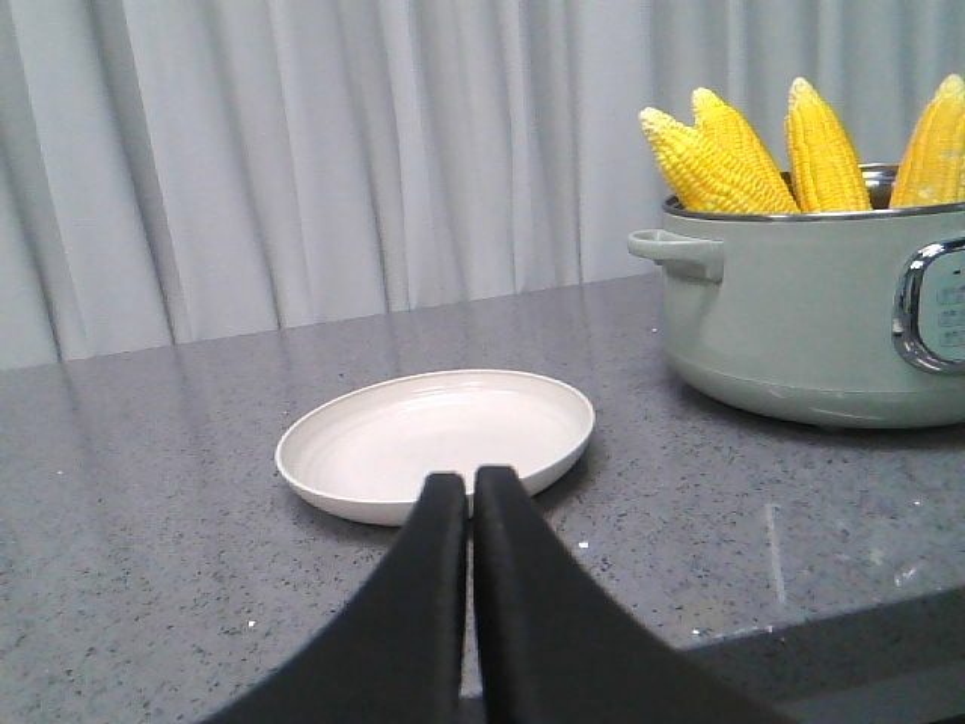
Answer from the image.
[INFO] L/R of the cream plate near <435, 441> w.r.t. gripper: left
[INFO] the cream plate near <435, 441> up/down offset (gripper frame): 0.181 meters down
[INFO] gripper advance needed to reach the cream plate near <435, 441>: 0.334 meters
